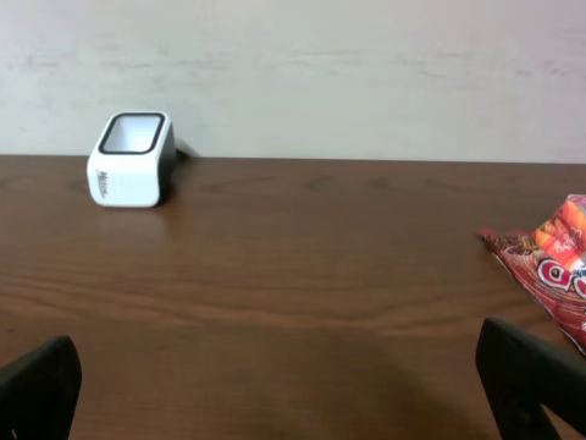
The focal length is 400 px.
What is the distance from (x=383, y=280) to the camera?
378mm

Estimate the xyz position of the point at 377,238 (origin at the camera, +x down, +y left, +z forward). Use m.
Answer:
(0.020, -0.091, 0.435)

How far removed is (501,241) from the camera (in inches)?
16.20

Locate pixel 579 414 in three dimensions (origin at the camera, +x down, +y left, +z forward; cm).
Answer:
(3.1, -4.5, 6.6)

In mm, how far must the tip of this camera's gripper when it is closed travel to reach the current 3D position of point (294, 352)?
219

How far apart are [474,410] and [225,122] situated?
0.463 metres

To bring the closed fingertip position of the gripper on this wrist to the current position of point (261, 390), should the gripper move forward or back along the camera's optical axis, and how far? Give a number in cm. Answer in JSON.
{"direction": "forward", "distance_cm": 18.0}

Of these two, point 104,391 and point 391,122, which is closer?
point 104,391

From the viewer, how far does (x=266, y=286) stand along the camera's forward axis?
36.6 cm

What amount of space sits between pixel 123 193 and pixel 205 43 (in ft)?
0.752

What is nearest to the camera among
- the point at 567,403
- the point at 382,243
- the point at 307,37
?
the point at 567,403

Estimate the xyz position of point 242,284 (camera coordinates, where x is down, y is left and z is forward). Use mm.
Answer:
(60, 47, 367)

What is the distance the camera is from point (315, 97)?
1.810 feet

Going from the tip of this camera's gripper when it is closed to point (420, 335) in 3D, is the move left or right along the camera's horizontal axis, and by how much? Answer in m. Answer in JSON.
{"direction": "right", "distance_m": 0.107}

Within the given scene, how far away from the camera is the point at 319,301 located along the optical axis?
1.152 feet

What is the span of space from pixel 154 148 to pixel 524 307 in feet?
1.346

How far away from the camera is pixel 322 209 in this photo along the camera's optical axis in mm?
487

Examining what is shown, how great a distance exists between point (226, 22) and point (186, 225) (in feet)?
0.887

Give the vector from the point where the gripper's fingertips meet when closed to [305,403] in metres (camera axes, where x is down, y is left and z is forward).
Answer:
(0.089, -0.015, 0.172)

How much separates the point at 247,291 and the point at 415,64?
373 millimetres

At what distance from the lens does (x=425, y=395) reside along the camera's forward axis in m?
0.276

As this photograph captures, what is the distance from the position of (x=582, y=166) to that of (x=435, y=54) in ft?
0.941

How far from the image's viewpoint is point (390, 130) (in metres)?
0.573

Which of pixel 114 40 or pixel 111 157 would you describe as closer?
pixel 111 157

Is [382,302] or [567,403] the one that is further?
[382,302]

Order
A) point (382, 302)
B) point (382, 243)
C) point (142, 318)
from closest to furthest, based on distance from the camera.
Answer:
1. point (142, 318)
2. point (382, 302)
3. point (382, 243)

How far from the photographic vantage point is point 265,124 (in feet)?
1.886
